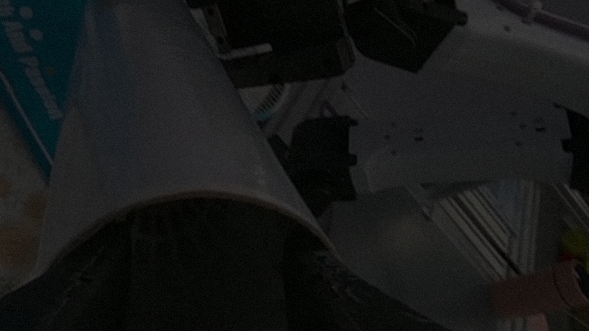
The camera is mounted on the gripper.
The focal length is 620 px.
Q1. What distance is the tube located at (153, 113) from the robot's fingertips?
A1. Looks like 0.034 metres.

